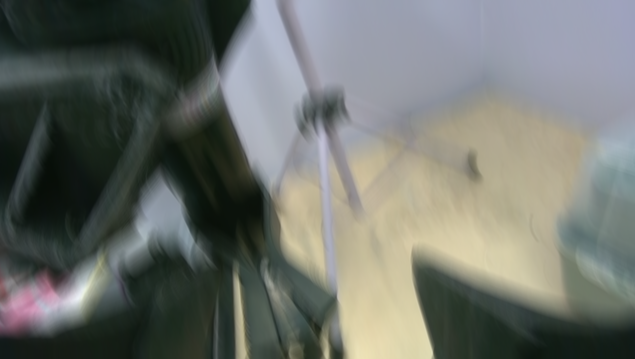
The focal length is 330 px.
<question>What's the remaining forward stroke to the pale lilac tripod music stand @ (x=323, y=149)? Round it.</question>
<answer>about 27 cm</answer>
